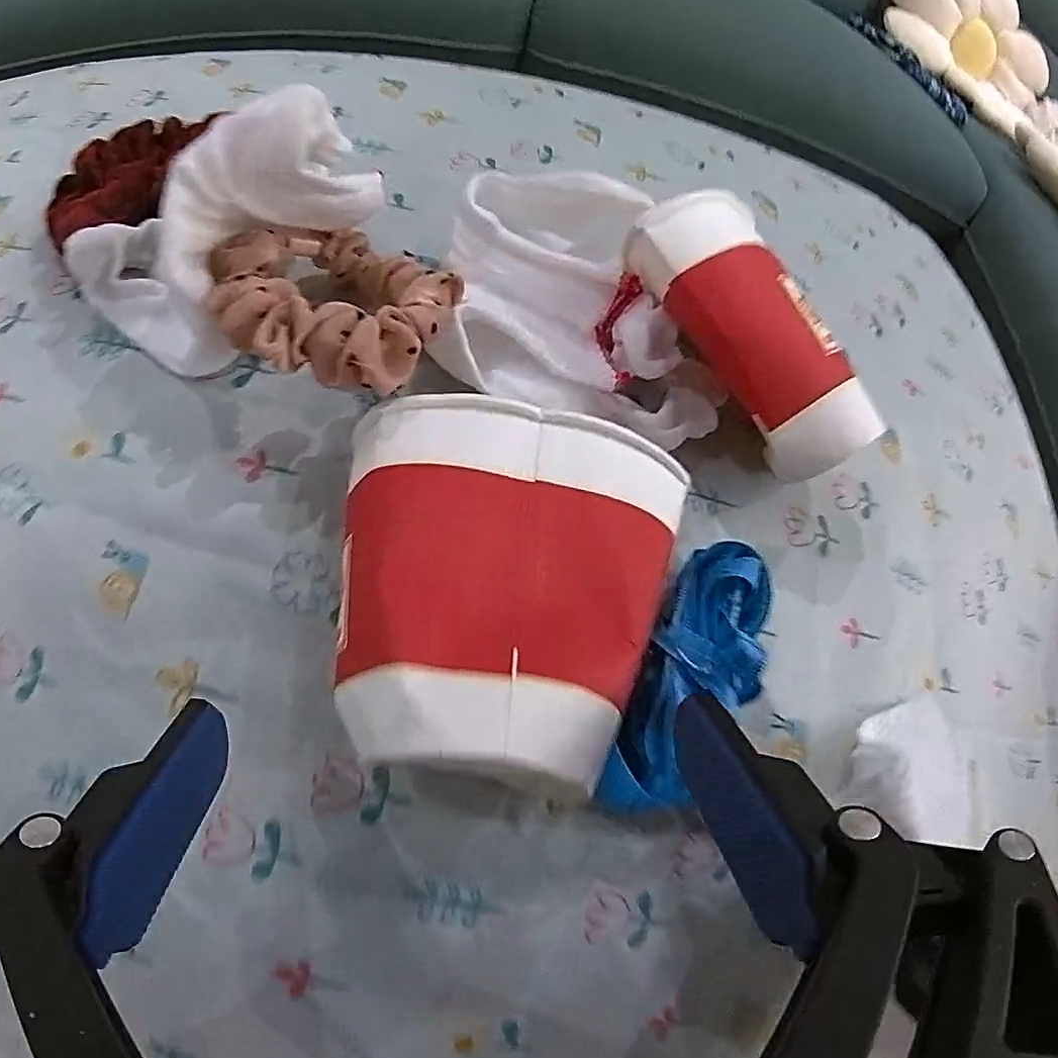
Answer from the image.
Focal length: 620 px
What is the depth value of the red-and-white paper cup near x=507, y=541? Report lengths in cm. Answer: 13.0
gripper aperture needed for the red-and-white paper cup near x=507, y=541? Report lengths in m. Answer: 0.070
